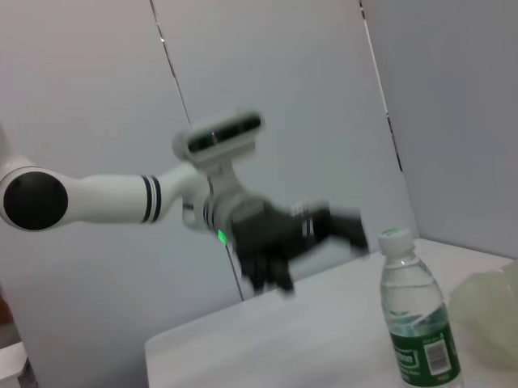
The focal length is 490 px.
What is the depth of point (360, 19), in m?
0.99
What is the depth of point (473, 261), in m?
0.84
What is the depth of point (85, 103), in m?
0.87
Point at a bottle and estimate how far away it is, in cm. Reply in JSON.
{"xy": [413, 301], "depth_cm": 47.0}
